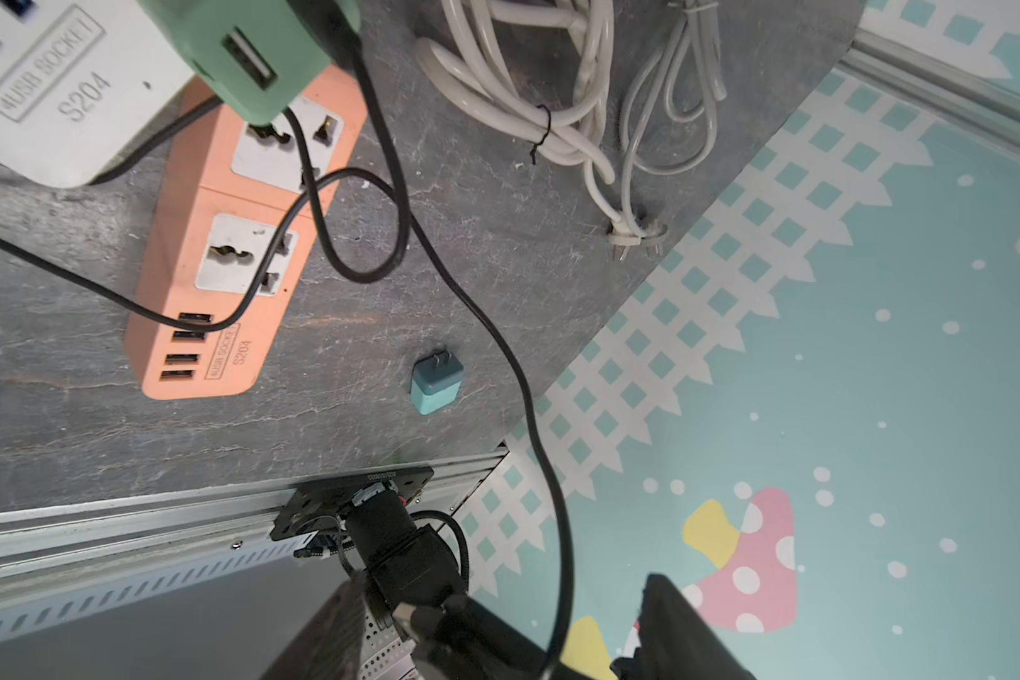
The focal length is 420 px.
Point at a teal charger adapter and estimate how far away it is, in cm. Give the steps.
Pixel: (440, 371)
Endpoints: (411, 394), (463, 368)
Span in pixels = √((463 - 411)² + (394 - 368)²) = 58 px
True span ≈ 5.0 cm
Distance from the camera = focal length × true span / span in pixels = 420 × 5.0 / 58 = 36.2 cm
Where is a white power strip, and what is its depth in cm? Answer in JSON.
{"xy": [41, 80], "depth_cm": 11.0}
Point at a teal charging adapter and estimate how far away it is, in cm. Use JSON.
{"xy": [247, 45], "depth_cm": 9.7}
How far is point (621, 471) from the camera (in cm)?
65.4
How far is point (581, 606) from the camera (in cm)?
65.7
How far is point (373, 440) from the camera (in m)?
0.412
